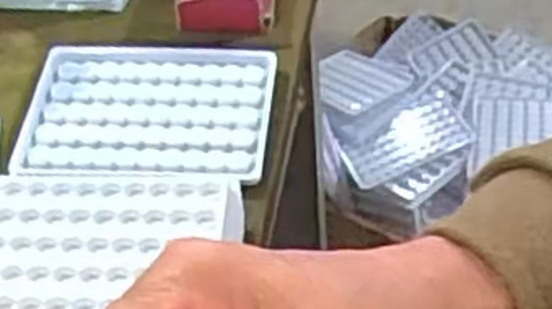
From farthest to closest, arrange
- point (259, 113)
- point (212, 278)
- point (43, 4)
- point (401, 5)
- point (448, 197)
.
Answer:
point (401, 5) > point (448, 197) > point (43, 4) > point (259, 113) > point (212, 278)

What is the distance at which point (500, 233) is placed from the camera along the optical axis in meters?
0.275

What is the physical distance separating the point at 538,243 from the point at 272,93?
290 millimetres

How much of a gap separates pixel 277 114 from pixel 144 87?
0.245ft

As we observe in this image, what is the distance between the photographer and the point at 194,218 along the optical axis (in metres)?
0.455

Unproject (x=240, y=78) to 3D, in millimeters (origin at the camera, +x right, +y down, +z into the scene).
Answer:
(-20, -42, 549)

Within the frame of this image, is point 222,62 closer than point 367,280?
No

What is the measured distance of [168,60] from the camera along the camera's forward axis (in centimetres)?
56.0

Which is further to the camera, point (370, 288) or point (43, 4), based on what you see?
point (43, 4)

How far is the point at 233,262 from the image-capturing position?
24.8cm

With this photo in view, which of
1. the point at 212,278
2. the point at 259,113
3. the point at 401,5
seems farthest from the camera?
the point at 401,5

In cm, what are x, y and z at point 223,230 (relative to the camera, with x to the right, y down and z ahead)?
(-2.4, 3.5, 46.1)

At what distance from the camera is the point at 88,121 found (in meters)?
0.537

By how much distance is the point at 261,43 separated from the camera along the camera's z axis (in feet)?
1.891

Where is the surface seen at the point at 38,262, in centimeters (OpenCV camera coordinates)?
(-10.4, 4.7, 44.3)

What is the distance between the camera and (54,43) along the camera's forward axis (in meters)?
0.580

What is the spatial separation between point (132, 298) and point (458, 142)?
802 millimetres

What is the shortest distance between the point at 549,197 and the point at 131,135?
28.6 centimetres

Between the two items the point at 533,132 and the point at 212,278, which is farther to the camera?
the point at 533,132

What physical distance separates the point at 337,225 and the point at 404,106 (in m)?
0.153

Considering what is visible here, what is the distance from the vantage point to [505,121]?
103.7 cm

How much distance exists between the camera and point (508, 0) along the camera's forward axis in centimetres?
166.7

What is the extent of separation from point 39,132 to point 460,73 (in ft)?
2.162
